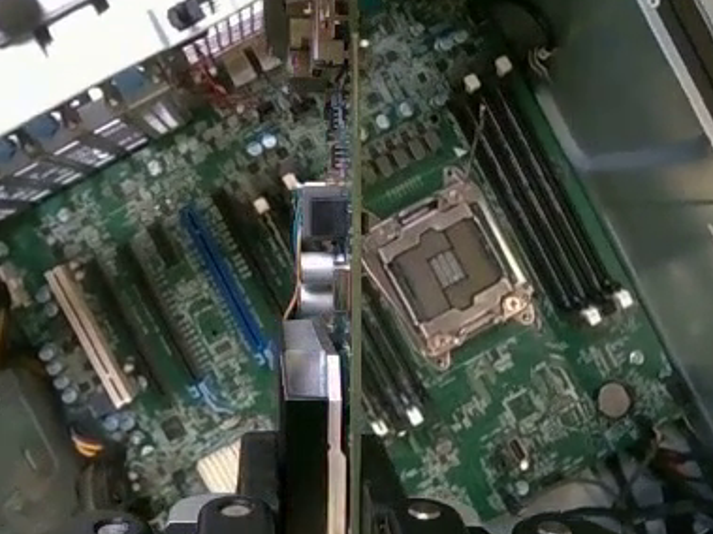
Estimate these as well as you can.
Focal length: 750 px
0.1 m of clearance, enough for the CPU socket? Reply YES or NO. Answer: YES
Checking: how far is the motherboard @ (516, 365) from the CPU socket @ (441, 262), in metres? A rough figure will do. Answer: ~0.07 m
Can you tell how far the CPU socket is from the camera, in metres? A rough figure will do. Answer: ~0.42 m
